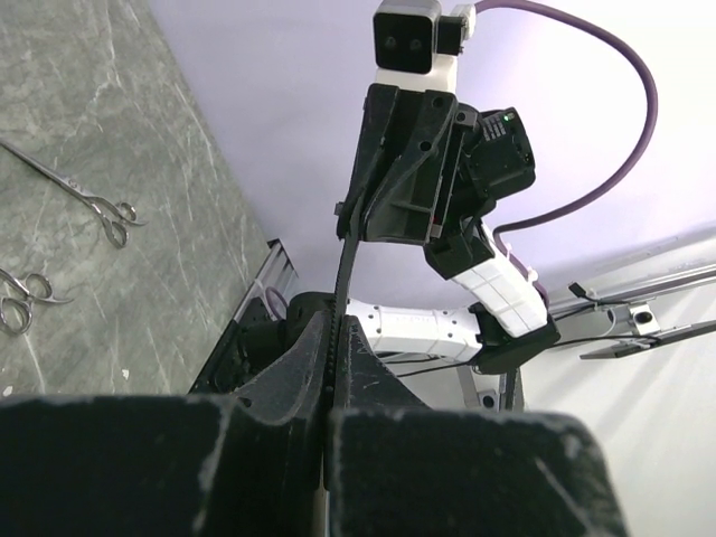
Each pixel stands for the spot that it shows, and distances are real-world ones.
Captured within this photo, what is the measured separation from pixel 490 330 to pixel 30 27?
605mm

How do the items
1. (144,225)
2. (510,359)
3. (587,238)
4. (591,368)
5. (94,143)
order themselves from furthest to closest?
(591,368) → (587,238) → (510,359) → (144,225) → (94,143)

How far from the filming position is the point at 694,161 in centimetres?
71.1

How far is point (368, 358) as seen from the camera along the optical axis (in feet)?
0.333

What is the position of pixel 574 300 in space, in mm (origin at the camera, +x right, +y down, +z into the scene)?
(403, 54, 805)

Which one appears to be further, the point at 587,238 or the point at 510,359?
the point at 587,238

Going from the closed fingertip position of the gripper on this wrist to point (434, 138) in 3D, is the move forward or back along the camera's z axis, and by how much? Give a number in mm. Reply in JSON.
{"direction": "forward", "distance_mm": 121}

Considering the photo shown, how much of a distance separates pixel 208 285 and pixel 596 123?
64.4 cm

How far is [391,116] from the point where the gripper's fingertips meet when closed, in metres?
0.181

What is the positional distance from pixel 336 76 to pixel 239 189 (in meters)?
0.249

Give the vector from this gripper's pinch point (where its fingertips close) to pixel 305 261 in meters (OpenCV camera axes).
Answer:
(-0.094, -0.038, 0.724)

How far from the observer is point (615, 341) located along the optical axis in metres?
0.788

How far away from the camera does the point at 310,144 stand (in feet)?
2.485

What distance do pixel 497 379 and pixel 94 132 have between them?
0.822 metres

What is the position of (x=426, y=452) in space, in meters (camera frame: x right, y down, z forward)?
(0.005, 0.013, 0.032)

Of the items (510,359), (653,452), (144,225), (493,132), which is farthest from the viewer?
(653,452)

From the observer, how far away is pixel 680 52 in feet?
2.080

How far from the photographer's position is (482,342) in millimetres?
584

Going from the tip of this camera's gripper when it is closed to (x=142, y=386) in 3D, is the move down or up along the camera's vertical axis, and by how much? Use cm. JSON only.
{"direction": "down", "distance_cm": 9.3}

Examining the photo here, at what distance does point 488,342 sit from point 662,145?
1.491ft

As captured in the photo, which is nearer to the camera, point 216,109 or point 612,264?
point 216,109

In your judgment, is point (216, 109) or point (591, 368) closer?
point (216, 109)

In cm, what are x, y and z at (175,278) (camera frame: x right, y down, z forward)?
(-21.3, 0.8, 51.4)

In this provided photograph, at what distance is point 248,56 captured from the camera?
27.33 inches

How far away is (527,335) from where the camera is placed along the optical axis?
1.835ft

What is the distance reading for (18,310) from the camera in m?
0.323

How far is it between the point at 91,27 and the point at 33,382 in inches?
16.23
